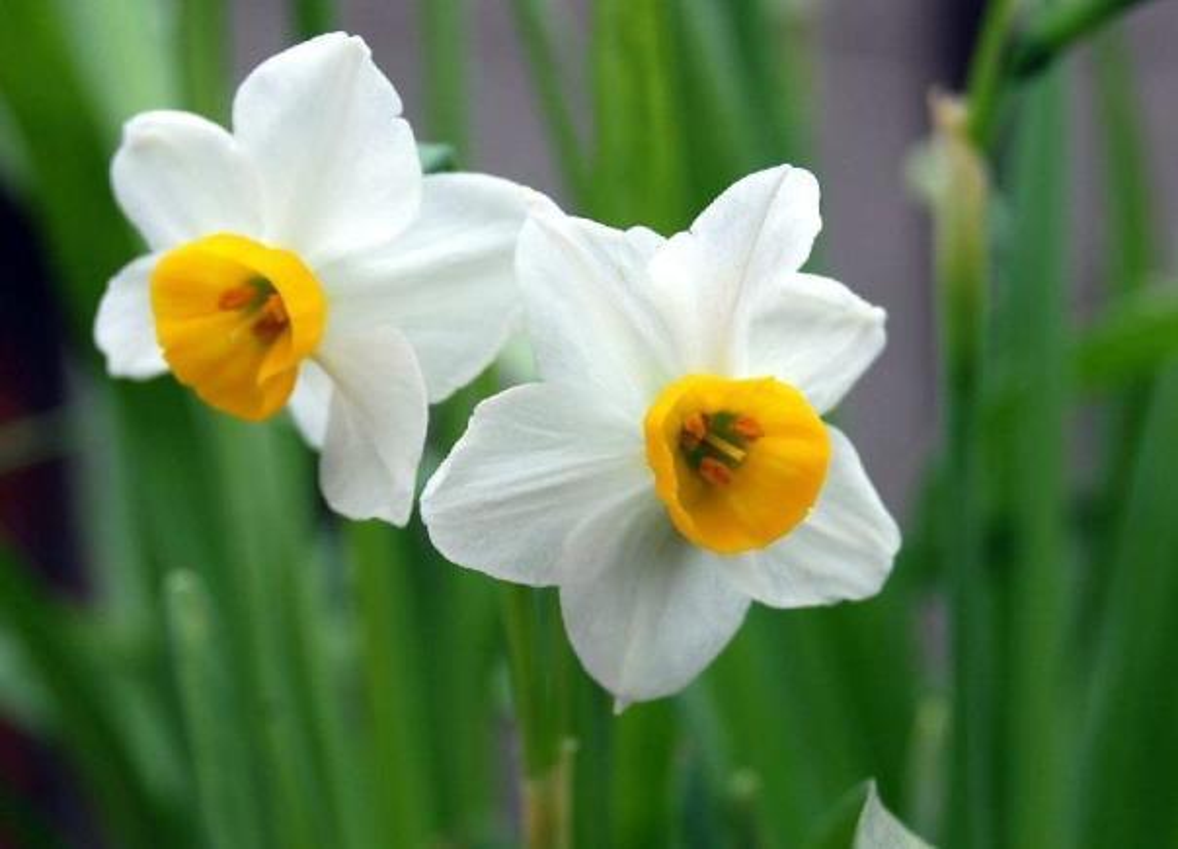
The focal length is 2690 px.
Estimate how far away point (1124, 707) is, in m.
0.268
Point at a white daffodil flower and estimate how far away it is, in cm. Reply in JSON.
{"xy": [675, 438], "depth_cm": 18.6}
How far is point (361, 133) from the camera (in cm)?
19.0
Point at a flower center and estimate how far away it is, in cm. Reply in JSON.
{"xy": [236, 321], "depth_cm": 19.7}
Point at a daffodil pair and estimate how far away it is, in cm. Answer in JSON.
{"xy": [435, 299], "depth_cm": 19.3}
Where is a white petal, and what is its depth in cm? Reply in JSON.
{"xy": [443, 278], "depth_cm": 19.2}
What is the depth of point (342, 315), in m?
0.195
